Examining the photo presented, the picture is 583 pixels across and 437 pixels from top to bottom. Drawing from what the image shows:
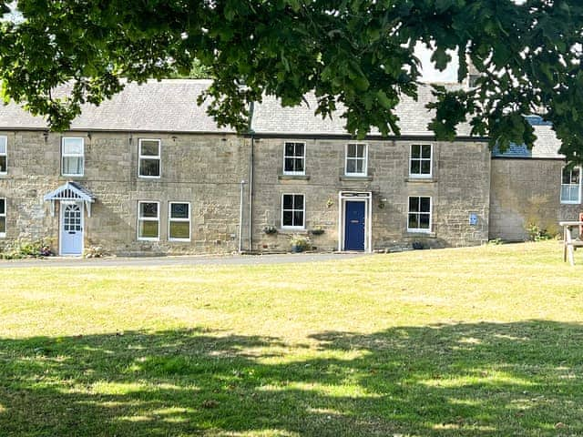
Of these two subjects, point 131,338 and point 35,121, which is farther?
point 35,121

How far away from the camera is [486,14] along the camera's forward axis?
15.2 feet

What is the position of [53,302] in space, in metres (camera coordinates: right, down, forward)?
(-4.40, 1.55, 12.48)

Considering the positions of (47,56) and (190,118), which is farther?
(190,118)

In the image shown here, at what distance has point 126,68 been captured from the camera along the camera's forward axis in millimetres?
10523

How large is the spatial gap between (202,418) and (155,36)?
524 cm

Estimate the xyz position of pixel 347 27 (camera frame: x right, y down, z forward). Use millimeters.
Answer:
(436, -1486, 5270)

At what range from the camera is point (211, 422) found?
5871 millimetres

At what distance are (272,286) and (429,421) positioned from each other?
28.5 ft

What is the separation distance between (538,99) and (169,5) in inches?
131

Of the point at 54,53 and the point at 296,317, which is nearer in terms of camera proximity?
the point at 54,53

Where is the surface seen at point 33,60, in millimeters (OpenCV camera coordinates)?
(-2961, -1812, 7758)

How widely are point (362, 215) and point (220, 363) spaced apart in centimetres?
2182

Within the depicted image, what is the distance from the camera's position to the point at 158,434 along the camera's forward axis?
18.4ft

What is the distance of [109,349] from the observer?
28.9 feet

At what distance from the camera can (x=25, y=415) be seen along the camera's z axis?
6.09 m

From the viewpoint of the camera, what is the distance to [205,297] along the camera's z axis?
42.8 ft

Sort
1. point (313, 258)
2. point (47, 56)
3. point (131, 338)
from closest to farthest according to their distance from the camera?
1. point (47, 56)
2. point (131, 338)
3. point (313, 258)

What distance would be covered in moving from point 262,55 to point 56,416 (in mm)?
3821

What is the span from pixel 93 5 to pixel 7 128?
26245 mm

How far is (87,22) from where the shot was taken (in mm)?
6656

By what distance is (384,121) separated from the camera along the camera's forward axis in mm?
6051

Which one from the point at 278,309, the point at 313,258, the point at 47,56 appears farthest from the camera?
the point at 313,258
